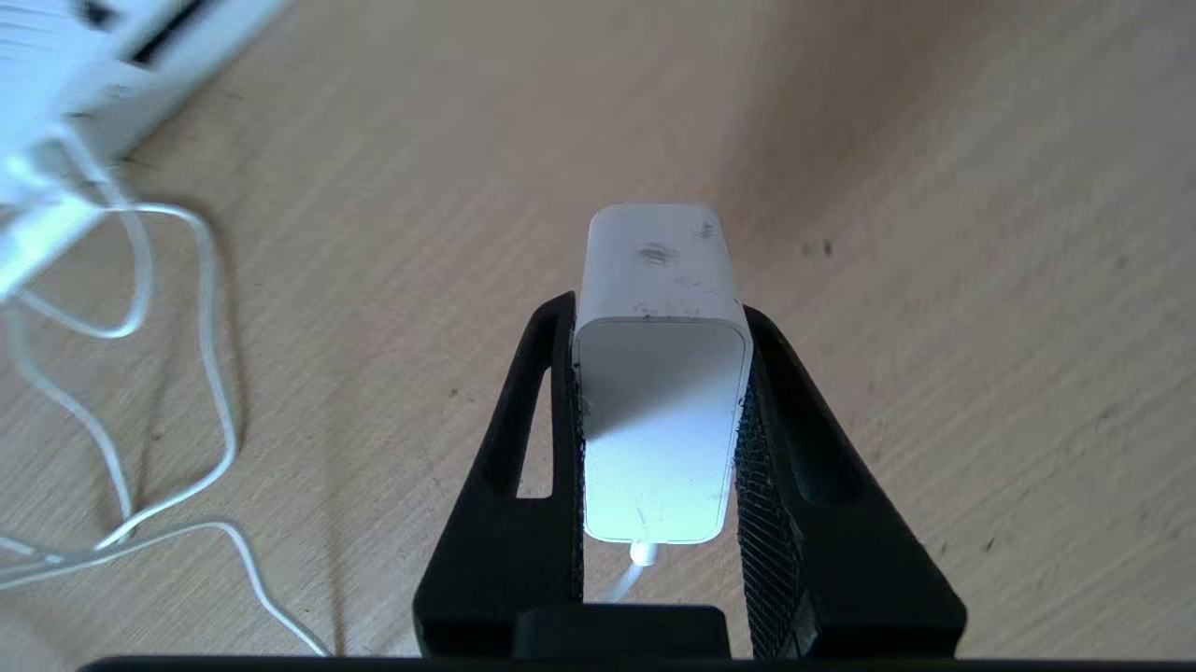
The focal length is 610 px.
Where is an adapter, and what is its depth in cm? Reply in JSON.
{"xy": [660, 373], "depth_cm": 10.2}
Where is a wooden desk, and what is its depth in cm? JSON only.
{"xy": [933, 279], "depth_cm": 18.6}
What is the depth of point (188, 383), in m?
0.225
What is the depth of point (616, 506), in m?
0.121
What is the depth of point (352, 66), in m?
0.197
